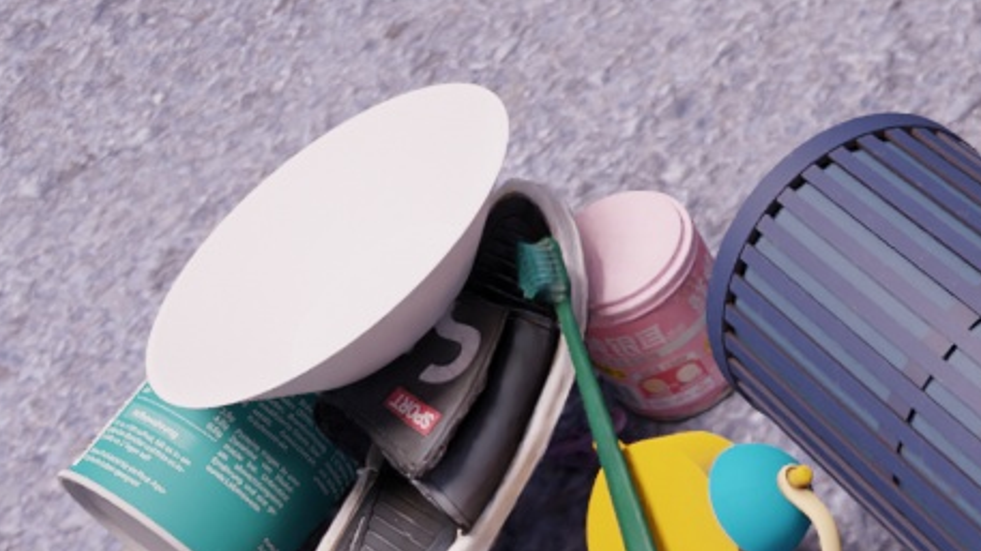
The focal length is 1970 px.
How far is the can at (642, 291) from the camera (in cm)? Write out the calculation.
Edges: (632, 190), (666, 420)
Physical size ≈ 9.7 cm
Apparent size = √((666 - 632)² + (420 - 190)²) = 232 px
Depth = focal length · physical size / apparent size = 1970 · 9.7 / 232 = 82.4 cm
